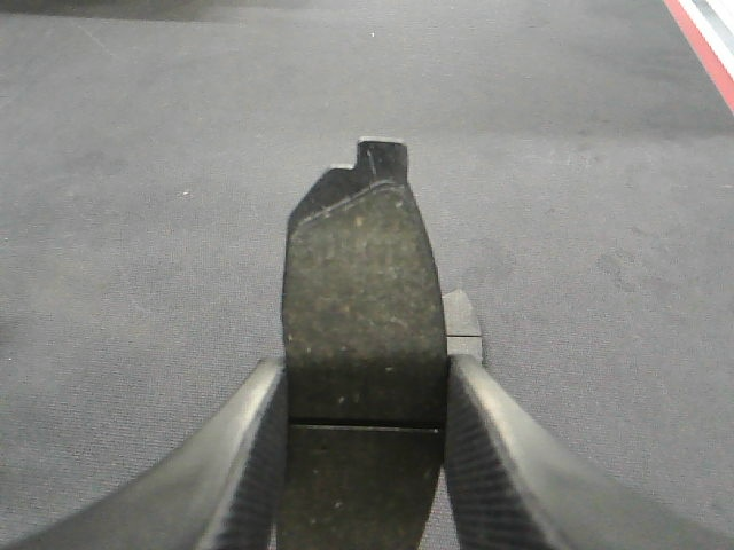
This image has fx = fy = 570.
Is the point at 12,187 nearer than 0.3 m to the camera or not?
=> Nope.
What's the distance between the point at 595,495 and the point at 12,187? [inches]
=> 26.8 in.
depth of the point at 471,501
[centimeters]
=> 9.6 cm.
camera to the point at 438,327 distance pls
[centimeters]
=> 12.2 cm.
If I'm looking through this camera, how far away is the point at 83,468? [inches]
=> 15.2 in.
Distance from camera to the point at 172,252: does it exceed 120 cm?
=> Nope.
